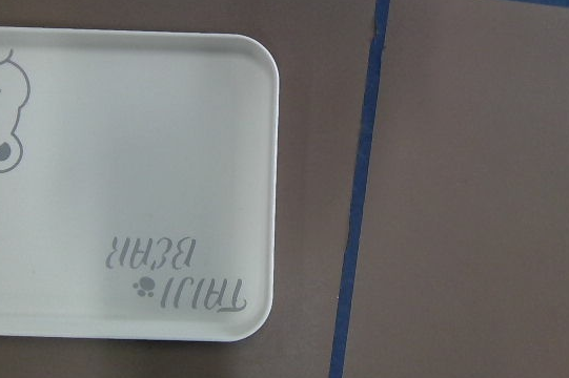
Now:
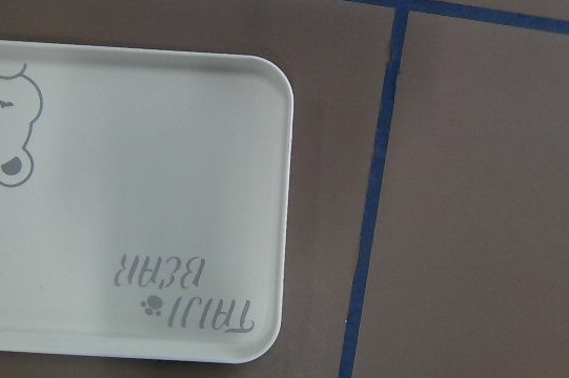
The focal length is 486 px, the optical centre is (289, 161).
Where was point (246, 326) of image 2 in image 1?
[238, 304]
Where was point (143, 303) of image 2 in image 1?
[135, 285]
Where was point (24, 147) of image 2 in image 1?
[13, 132]
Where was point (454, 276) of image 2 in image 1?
[445, 250]
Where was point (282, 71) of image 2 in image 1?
[267, 49]
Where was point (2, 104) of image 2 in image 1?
out of view
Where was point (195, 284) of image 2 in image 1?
[186, 264]
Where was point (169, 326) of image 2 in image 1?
[162, 306]
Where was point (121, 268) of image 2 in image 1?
[112, 250]
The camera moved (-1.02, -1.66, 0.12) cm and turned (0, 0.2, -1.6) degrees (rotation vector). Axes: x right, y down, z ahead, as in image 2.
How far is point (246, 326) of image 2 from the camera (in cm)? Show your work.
Match in image 1: (238, 304)
Lens distortion: small
With the camera's turn undone = (238, 304) rotated by (0, -0.2, 1.6) degrees = (232, 303)
Disparity in y = 303 − 326 = -23 px
Pixels from centre = 303 − 161 = 142 px
Depth = (focal length × move down − pixels from centre × move ahead) / disparity = (486 × (-1.66) − 142 × 0.12) / (-23) = (-806.76 − 17.04) / (-23) = -823.8 / (-23) = 35.8 cm
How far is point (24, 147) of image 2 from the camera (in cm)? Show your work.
Match in image 1: (13, 132)
Lens distortion: small
With the camera's turn undone = (13, 132) rotated by (0, -0.2, 1.6) degrees = (12, 124)
Disparity in y = 124 − 147 = -23 px
Pixels from centre = 124 − 161 = -37 px
Depth = (focal length × move down − pixels from centre × move ahead) / disparity = (486 × (-1.66) − (-37) × 0.12) / (-23) = (-806.76 − (-4.44)) / (-23) = -802.32 / (-23) = 34.9 cm
